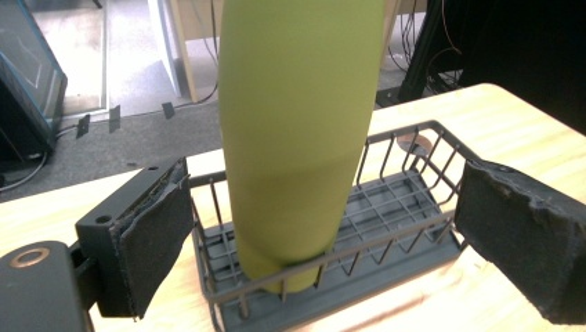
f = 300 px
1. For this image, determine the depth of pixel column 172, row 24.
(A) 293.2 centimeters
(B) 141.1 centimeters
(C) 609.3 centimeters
B
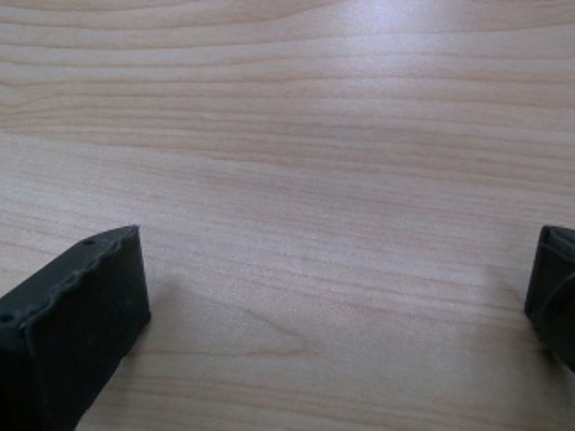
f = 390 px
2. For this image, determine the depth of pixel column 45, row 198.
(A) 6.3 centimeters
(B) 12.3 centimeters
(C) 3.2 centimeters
B
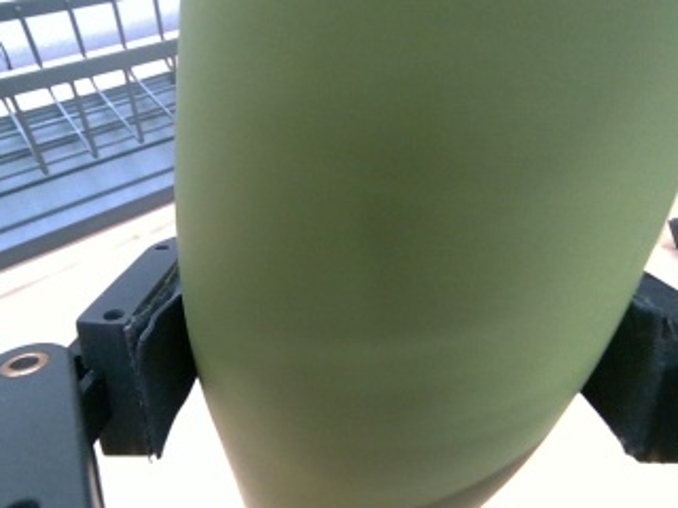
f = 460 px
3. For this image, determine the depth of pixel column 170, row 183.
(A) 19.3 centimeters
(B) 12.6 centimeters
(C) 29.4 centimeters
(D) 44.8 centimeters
C
